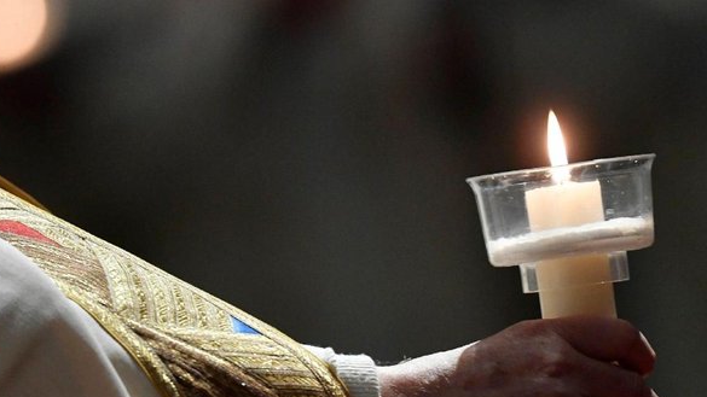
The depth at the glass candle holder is 41.2 in.
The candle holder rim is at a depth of 41.7 in.
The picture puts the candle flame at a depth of 44.0 in.
